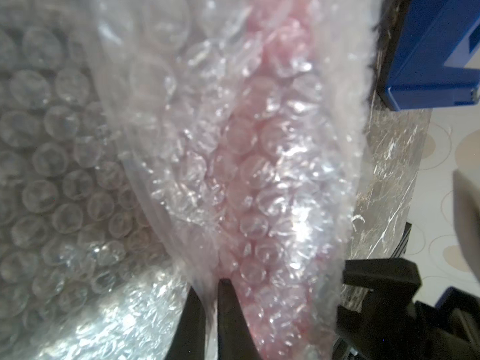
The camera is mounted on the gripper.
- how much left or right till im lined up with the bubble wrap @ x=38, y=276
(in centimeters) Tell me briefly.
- Best guess: 5.9 centimetres to the left.
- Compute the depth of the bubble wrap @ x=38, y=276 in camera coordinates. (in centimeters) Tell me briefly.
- Looks like 7.5 centimetres.
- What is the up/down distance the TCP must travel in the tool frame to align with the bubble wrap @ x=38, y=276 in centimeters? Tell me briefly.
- 2.3 centimetres up in the tool frame.
